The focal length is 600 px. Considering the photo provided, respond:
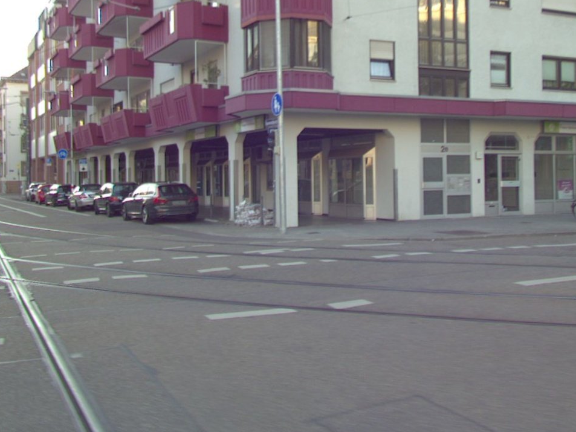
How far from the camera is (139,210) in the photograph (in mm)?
21251

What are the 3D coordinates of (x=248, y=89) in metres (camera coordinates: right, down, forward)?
(-1.18, -3.68, 17.83)

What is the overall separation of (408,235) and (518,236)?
8.71ft

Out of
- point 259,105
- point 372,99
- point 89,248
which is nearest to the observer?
point 89,248

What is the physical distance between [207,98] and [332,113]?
4.58 meters

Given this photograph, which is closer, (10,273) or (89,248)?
(10,273)

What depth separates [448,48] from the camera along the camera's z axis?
68.5ft

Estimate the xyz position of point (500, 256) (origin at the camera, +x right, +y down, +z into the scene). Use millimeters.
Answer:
(3891, 706, 11227)

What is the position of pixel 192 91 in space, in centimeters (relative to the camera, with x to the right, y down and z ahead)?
(-325, -410, 2011)

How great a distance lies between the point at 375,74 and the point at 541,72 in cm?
666

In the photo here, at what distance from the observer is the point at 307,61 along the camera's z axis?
56.9 ft

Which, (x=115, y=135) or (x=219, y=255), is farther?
(x=115, y=135)

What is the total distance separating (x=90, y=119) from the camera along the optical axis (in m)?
39.7

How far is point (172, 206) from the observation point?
20948mm

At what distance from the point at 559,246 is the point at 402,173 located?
278 inches

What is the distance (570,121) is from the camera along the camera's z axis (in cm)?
2244

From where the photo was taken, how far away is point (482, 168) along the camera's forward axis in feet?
68.4

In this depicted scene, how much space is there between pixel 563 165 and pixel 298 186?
1254cm

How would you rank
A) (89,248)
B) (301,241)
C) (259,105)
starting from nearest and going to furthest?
(89,248), (301,241), (259,105)

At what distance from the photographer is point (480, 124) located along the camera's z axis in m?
20.8

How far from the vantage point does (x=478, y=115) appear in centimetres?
1957

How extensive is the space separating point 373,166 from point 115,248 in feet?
36.4

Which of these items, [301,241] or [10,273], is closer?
[10,273]
